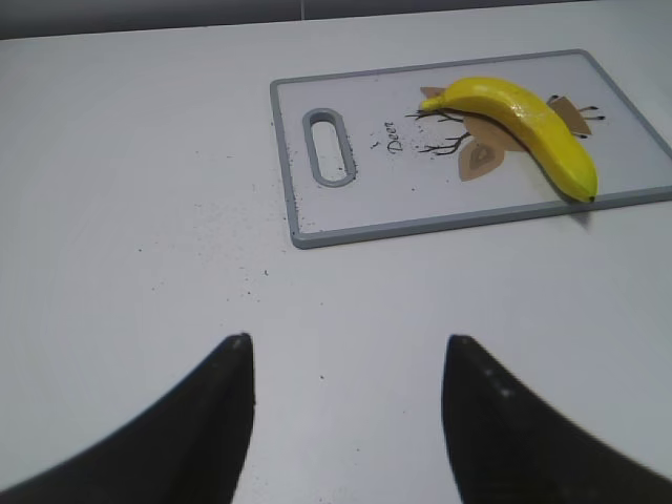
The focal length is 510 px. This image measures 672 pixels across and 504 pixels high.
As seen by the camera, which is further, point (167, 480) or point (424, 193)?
point (424, 193)

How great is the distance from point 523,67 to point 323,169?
269 mm

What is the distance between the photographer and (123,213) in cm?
44.7

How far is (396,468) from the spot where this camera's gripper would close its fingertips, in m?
0.231

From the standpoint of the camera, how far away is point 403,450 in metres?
0.327

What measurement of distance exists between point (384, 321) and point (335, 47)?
1.197 feet

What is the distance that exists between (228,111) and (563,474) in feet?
1.686

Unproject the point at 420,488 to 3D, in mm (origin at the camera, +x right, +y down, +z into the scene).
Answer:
(49, 152, 313)

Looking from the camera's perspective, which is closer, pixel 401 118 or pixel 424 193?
pixel 424 193

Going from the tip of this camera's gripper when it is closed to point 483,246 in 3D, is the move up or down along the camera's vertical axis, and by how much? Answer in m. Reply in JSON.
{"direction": "up", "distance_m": 0.025}

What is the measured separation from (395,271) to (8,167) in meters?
0.369

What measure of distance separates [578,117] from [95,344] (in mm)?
481

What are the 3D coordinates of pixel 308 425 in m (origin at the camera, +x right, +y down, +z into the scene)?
(-0.020, 0.123, 0.336)

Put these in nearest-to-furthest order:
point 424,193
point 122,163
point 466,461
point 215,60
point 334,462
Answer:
point 466,461 < point 334,462 < point 424,193 < point 122,163 < point 215,60

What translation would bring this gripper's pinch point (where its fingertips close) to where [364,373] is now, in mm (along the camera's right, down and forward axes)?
(15, 62, 238)

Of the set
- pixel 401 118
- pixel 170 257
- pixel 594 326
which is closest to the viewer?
pixel 594 326

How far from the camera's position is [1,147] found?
1.632ft

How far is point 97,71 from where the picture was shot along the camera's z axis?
57.5 centimetres

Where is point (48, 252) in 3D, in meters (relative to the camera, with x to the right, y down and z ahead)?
(-0.235, 0.013, 0.421)

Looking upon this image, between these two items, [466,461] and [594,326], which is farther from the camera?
[594,326]

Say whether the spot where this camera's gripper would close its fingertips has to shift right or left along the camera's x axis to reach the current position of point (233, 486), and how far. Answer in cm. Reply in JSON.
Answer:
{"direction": "left", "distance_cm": 2.3}

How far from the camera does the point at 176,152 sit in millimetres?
495

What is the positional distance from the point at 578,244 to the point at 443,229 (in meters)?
0.110

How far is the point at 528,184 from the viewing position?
0.462 meters

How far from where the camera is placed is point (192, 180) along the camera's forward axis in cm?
47.3

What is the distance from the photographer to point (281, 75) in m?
0.573

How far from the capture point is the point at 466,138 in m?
0.500
